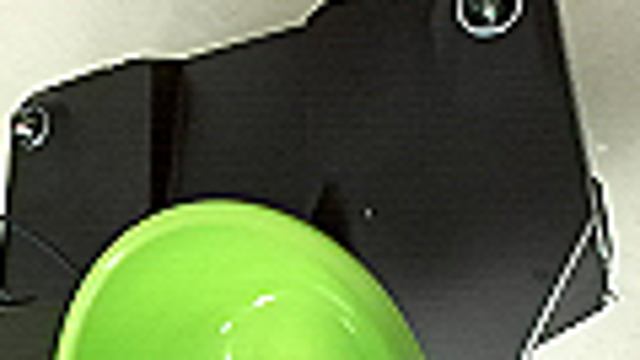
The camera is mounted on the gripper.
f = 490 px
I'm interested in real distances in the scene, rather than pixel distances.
measured distance the point at (104, 24) to the point at (104, 346) ... 36.5 inches
measured distance the point at (88, 196) to the point at (545, 196) ... 19.0 inches
measured distance the point at (551, 244) to the point at (336, 228) ... 6.9 inches
the point at (34, 255) vs the point at (545, 196) closest ... the point at (545, 196)
distance camera to the point at (104, 24) ... 37.2 inches
the point at (336, 228) depth estimate ... 17.0 inches
range to the point at (104, 346) ... 6.0 inches
